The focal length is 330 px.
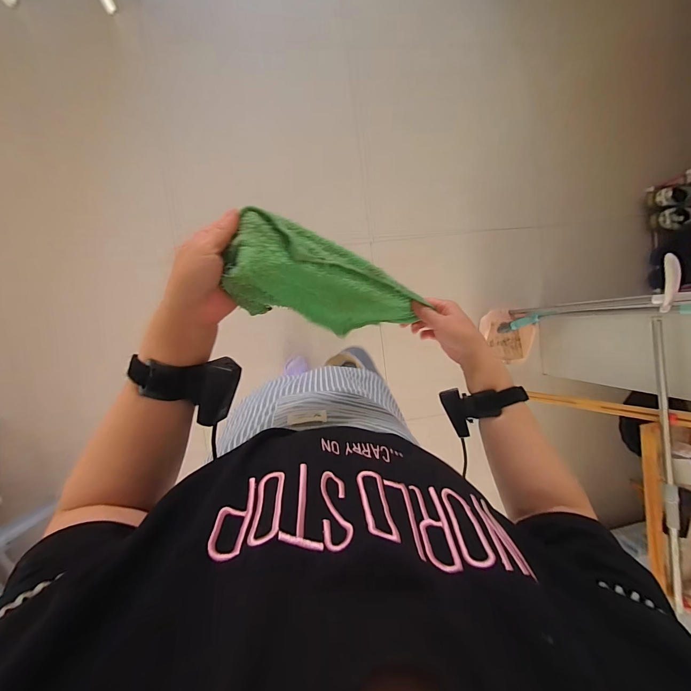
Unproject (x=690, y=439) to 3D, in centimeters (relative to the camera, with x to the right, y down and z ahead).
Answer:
(99.7, 27.1, 96.1)

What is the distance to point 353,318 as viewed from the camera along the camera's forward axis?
467mm

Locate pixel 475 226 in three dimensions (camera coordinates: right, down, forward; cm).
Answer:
(77.6, -71.2, 198.1)

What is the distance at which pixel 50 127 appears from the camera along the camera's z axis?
50.55 inches

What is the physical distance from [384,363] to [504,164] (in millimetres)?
1344

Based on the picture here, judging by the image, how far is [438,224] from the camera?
6.808ft

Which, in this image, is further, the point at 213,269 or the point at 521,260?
the point at 521,260

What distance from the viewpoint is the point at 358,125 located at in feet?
6.337

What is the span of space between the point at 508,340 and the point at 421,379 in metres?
0.444

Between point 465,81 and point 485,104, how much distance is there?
15.6 cm

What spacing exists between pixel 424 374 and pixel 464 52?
1.649m

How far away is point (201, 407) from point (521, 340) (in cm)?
139.7

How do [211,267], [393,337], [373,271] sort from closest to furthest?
1. [211,267]
2. [373,271]
3. [393,337]

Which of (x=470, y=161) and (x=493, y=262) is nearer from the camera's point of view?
(x=493, y=262)

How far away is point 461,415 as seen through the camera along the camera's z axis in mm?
487

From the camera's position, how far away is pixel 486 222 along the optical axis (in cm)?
194.7

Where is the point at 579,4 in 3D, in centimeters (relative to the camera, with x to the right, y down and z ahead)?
(102.7, -149.8, 145.6)

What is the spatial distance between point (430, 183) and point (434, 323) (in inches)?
72.54

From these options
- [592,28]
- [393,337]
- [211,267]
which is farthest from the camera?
[592,28]

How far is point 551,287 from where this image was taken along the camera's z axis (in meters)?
1.481

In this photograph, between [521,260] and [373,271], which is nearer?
[373,271]

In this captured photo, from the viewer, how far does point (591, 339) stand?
46.82 inches

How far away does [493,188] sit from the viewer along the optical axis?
1871 millimetres
